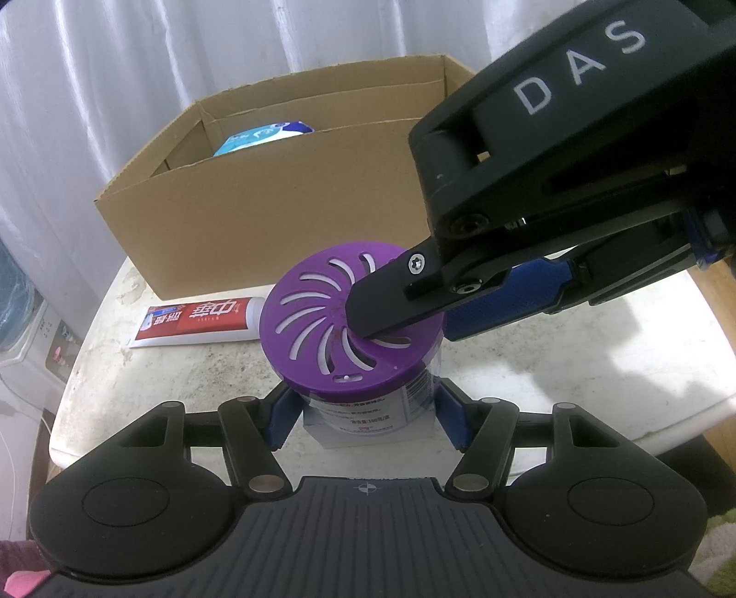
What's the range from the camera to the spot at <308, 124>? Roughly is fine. approximately 34 cm
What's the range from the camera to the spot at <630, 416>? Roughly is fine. approximately 15 cm
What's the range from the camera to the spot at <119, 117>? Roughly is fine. approximately 36 cm
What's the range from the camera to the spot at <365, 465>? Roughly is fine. approximately 16 cm
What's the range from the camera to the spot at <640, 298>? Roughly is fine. approximately 20 cm
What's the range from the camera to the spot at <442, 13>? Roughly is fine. approximately 35 cm
